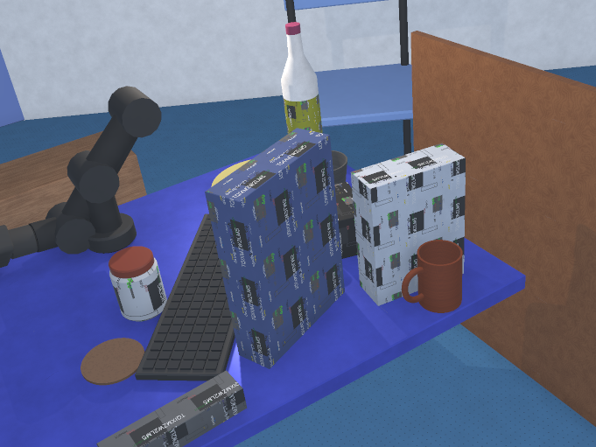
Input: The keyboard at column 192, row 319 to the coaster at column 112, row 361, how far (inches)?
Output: 5.3
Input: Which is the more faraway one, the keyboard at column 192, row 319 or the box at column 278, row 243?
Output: keyboard
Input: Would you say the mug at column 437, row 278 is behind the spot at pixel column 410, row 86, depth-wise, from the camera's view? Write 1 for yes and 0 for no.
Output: 0
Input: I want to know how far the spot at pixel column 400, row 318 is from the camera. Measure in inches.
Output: 42.2
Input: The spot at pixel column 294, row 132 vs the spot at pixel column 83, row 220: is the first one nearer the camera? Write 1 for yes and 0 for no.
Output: 1
